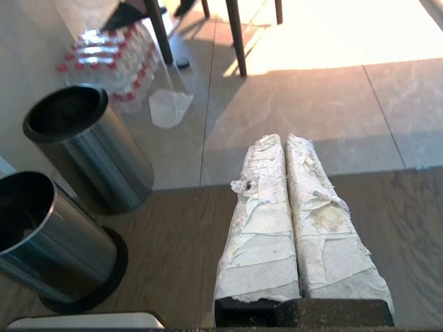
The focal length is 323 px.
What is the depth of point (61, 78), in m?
1.133
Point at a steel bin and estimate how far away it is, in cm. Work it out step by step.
Pixel: (41, 255)
Opposite edges: (17, 282), (68, 196)
Size in the image = √((68 − 17)² + (282 − 196)²) = 100 px
Actual size ≈ 18.7 cm
Depth = focal length × actual size ÷ size in the image = 323 × 18.7 ÷ 100 = 60.4 cm
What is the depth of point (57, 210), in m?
0.619
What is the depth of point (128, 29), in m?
1.212
